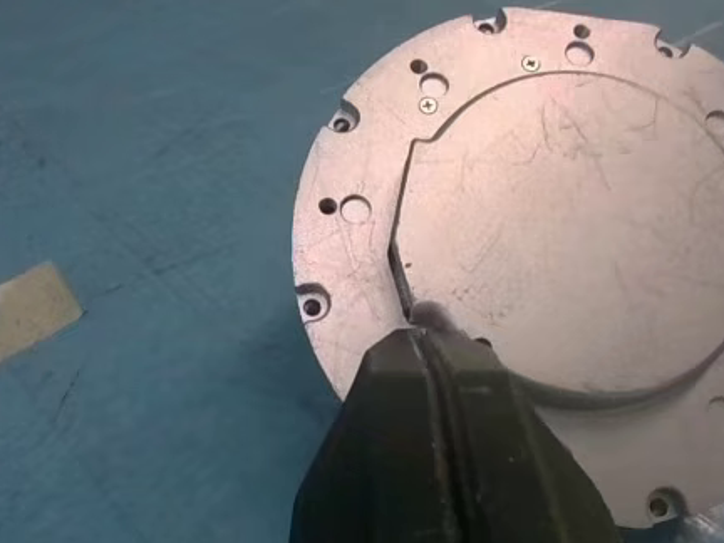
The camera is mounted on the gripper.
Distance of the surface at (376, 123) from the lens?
About 12.4 centimeters
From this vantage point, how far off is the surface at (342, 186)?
About 12.0 centimeters
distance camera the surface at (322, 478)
About 7.0 centimeters
